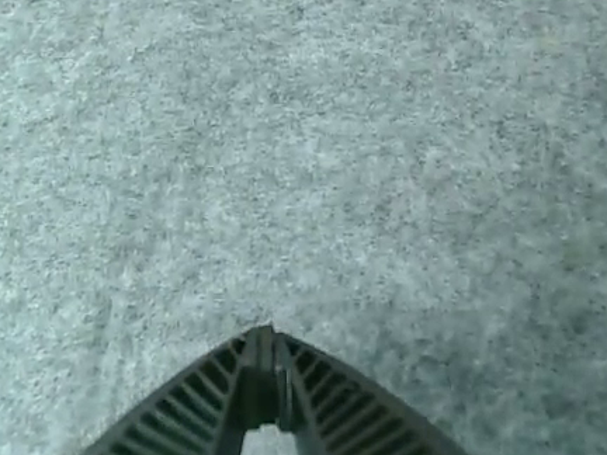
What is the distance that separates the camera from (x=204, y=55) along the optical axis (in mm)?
231

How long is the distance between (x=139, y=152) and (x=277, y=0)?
0.079 m

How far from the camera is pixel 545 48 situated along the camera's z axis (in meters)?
0.215

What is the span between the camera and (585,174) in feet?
0.630

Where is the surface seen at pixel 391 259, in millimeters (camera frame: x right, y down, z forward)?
(26, 9, 187)

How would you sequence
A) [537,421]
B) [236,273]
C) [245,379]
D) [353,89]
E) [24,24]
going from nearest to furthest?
[245,379] → [537,421] → [236,273] → [353,89] → [24,24]

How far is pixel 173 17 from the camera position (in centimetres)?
24.1

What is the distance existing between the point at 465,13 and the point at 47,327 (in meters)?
0.175

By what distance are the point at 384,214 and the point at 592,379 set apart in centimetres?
7.3

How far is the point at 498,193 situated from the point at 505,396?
0.202 feet

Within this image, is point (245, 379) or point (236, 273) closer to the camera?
point (245, 379)

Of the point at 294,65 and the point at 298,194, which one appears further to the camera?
the point at 294,65

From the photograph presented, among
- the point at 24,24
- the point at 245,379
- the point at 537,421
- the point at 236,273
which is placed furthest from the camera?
the point at 24,24

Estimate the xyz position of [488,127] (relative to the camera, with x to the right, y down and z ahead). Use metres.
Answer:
(0.059, -0.032, 0.204)

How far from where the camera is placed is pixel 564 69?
211mm

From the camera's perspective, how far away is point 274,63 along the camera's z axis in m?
0.226

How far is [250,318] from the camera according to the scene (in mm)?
183

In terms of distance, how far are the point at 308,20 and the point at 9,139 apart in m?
0.114

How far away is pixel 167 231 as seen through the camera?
20.0 cm

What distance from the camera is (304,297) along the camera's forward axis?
185 millimetres

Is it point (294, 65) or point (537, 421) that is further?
point (294, 65)

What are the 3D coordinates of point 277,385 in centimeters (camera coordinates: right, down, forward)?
(-0.5, 2.8, 11.4)

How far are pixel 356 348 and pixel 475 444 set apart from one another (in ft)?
0.129
